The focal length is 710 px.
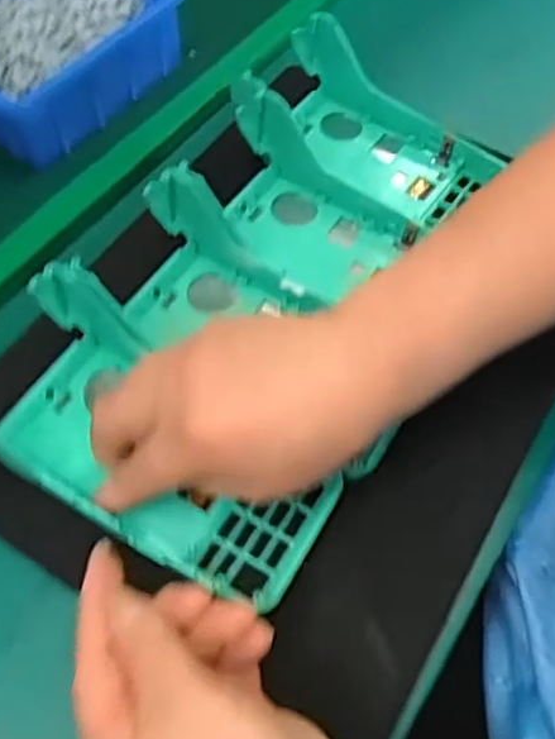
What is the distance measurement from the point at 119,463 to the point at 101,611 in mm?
59

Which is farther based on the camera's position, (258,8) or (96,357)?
(258,8)

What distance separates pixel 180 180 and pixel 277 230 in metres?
0.070

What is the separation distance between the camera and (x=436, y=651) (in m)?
0.308

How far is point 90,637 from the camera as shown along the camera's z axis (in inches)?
10.91

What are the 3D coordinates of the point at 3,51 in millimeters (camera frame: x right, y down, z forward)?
(-154, -179, 398)

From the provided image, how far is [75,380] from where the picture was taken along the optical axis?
0.363 metres

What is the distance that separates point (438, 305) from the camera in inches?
10.79

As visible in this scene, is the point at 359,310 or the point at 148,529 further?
the point at 148,529

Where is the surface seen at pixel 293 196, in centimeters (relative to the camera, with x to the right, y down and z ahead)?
(1.0, -10.5, 42.4)

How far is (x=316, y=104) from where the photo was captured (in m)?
0.462

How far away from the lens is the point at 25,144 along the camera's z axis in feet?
1.351

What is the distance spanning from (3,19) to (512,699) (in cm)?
46.1

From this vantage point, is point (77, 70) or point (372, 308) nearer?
point (372, 308)

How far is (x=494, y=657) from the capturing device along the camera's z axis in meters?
0.393

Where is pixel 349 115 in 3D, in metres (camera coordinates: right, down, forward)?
(0.047, -0.165, 0.452)

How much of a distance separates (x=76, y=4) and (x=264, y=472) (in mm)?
317

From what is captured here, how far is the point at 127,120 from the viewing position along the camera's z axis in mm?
481

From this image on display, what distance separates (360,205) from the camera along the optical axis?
41.1cm

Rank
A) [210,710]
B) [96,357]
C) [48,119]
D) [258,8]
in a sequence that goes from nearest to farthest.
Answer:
1. [210,710]
2. [96,357]
3. [48,119]
4. [258,8]

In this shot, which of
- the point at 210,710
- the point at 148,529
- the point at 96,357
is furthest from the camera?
the point at 96,357

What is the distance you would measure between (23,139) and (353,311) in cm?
23.9

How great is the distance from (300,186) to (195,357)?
0.192 meters
